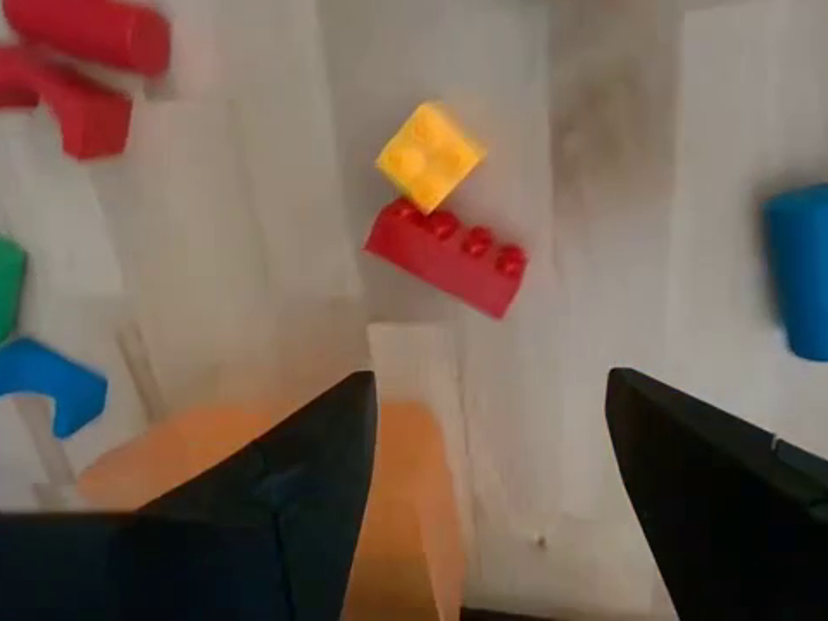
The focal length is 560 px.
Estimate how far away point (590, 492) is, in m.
0.29
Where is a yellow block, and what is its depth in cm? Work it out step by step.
Location: (430, 156)
Edge pixels: (398, 185), (458, 126)
Size in pixels = √((458 − 398)² + (185 − 126)²) = 84 px
Physical size ≈ 3.4 cm
Distance from the camera = focal length × physical size ÷ size in pixels = 560 × 3.4 ÷ 84 = 22.7 cm
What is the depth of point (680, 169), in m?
0.22
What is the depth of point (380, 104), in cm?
24.0
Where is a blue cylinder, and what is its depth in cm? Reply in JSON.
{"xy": [818, 240], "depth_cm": 19.5}
